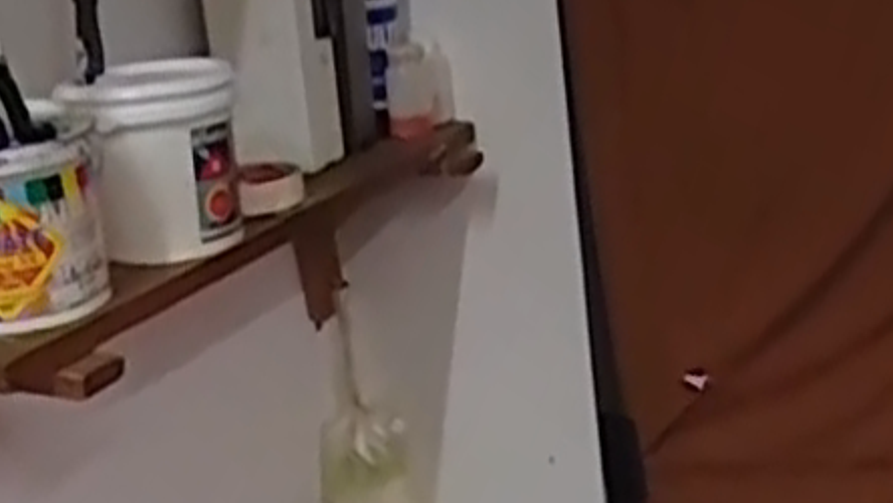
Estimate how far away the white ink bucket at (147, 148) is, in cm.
95.0
